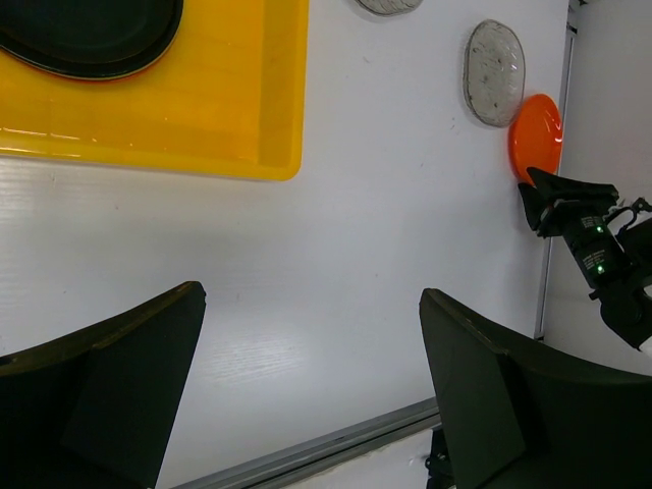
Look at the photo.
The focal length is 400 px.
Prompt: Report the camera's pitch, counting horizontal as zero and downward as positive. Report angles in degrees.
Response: 54

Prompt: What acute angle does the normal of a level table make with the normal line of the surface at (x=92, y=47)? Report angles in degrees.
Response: 22

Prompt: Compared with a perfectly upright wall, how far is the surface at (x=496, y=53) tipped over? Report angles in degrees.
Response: 87

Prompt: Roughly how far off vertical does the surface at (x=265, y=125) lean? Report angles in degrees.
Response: 7

